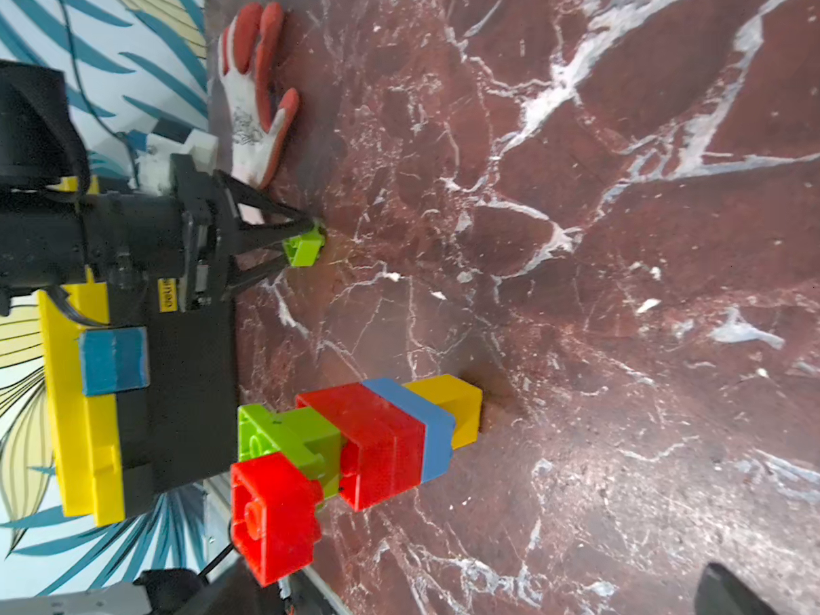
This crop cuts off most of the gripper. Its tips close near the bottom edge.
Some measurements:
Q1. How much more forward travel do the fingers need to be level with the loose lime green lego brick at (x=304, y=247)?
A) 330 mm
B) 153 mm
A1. A)

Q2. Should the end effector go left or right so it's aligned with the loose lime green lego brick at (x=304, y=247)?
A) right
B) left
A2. B)

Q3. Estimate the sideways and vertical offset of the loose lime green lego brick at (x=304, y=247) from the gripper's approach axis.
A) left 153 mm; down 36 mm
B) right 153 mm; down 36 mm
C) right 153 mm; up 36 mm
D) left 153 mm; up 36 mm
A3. A)

